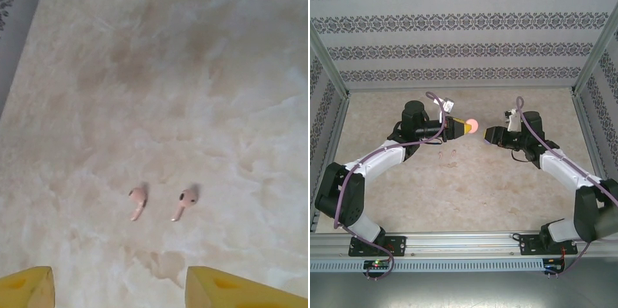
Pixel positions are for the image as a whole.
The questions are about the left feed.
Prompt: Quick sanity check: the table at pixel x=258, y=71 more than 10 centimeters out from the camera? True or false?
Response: True.

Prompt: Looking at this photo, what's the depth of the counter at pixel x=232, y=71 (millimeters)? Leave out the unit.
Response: 314

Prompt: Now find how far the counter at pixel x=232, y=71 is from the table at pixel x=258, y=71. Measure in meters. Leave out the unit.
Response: 0.026

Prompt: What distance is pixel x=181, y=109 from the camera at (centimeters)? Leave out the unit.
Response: 34.3

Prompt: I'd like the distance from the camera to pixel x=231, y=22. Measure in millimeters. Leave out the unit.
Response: 331

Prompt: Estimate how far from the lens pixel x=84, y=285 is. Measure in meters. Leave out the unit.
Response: 0.367

